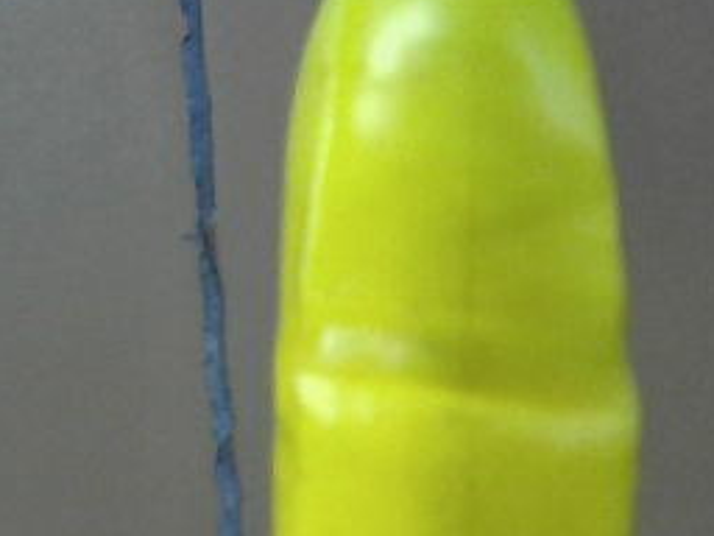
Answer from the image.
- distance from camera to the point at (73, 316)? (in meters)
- around 0.406 m
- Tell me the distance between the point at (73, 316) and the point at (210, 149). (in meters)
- around 0.073 m
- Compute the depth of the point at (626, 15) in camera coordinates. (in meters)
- around 0.311 m
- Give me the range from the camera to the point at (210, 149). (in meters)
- around 0.380 m
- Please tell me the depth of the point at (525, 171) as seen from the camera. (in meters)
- around 0.108 m
